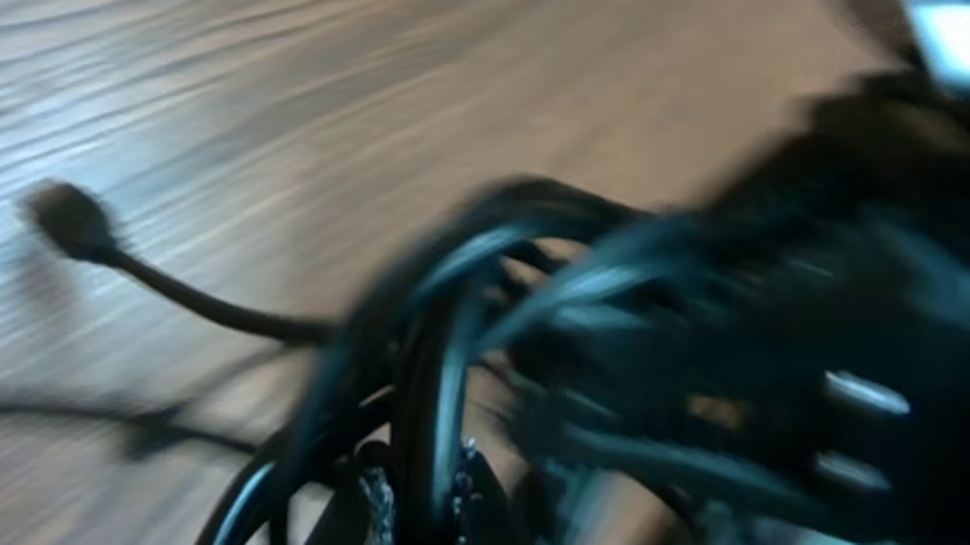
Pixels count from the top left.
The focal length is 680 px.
How long does the plug at (69, 217) measure from end to end? Answer in cm. No need to be exact. Answer in JSON.
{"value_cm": 4}
Say the depth of the plug at (69, 217). Answer in cm. No need to be exact. Answer in JSON.
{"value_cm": 25}
Can you tell whether the plug at (69, 217) is broader than 5 centimeters? Answer in JSON.
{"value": false}
